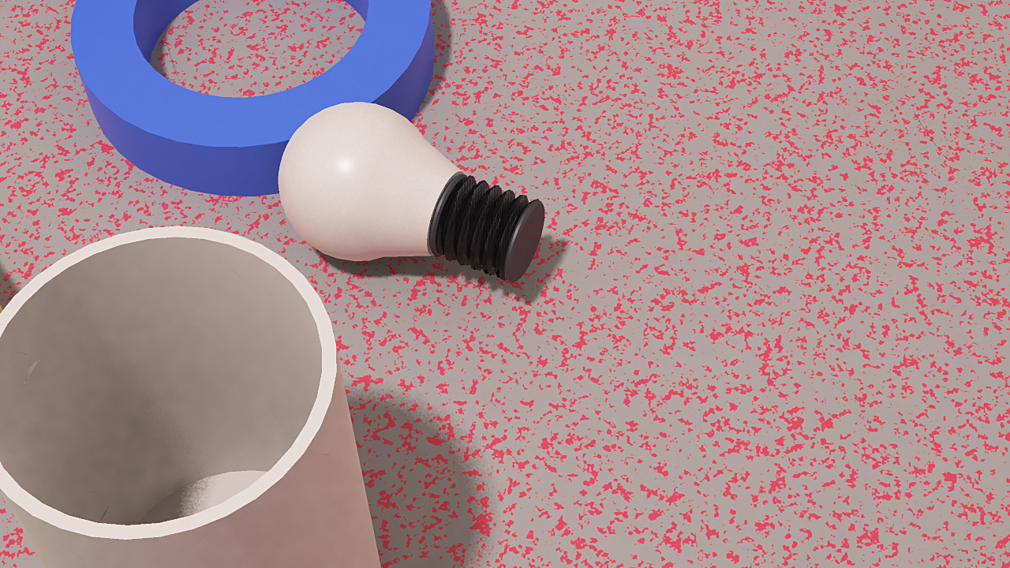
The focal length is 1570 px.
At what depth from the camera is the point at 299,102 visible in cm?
48.2

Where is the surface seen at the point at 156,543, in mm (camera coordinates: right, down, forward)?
(-68, 50, 304)

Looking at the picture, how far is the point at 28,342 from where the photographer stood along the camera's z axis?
1.119ft

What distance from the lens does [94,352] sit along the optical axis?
0.364 meters

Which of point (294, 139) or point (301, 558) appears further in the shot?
point (294, 139)

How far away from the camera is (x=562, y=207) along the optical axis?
487mm

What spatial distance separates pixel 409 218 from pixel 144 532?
163mm

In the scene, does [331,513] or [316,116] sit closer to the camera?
[331,513]

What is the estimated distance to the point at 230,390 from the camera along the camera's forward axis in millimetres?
396

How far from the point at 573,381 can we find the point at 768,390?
2.19 inches

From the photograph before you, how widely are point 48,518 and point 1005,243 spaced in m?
0.300

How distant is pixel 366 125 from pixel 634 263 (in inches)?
3.62

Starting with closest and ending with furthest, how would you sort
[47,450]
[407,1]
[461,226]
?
[47,450] → [461,226] → [407,1]

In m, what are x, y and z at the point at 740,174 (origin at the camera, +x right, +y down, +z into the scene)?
(0.074, -0.034, 0.493)

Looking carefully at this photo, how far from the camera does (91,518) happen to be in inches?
15.61

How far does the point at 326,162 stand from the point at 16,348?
127mm

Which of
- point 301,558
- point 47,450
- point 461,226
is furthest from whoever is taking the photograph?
point 461,226

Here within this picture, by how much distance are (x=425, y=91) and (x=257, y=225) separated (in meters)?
0.073

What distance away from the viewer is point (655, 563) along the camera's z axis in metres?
0.417

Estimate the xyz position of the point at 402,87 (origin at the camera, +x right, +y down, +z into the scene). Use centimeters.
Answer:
(-3.2, -6.2, 49.2)

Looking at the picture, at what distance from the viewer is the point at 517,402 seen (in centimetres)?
44.6

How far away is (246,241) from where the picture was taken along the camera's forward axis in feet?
1.124

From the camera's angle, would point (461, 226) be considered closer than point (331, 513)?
No
